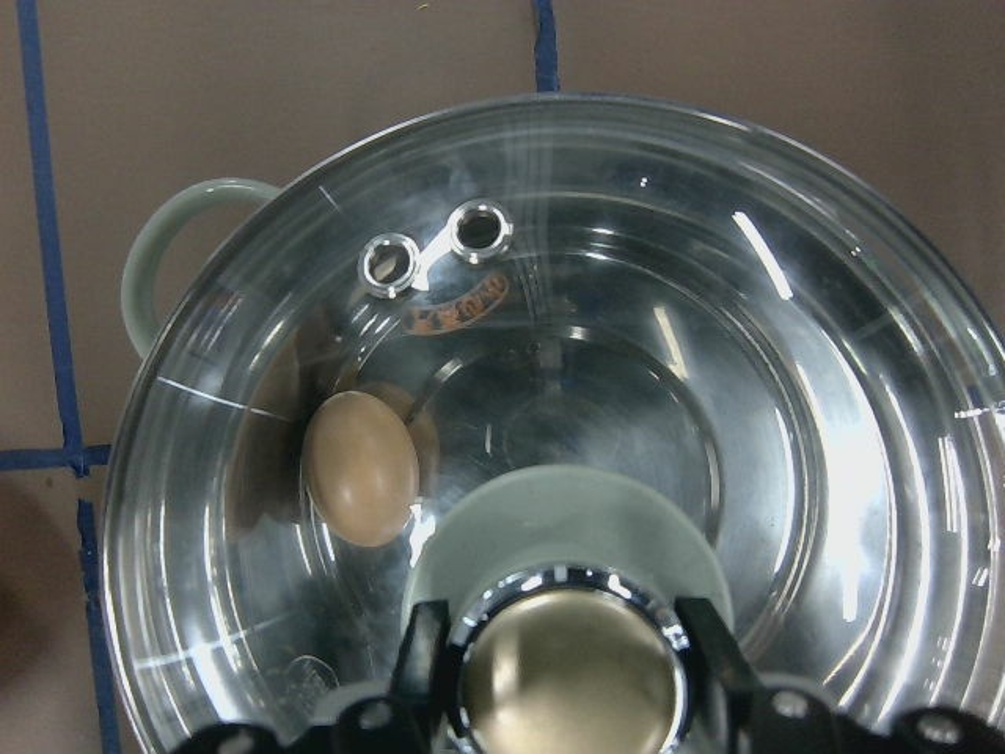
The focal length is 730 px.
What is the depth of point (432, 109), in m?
0.330
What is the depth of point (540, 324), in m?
0.262
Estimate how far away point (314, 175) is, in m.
0.195
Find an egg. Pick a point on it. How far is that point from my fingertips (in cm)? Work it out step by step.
Where the fingertips would meet: at (561, 645), depth ≈ 16.0 cm
Egg: at (361, 462), depth ≈ 25.9 cm
Forward = object depth - fingertip depth = 25.9 - 16.0 = 9.9 cm
Right of the fingertips ≈ -6.4 cm
Down from the fingertips ≈ -2.8 cm
Total distance = √(forward² + right² + down²) = √(9.9² + (-6.4)² + (-2.8)²) = 12.1 cm
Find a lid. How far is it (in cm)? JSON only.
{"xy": [773, 349], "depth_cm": 23.6}
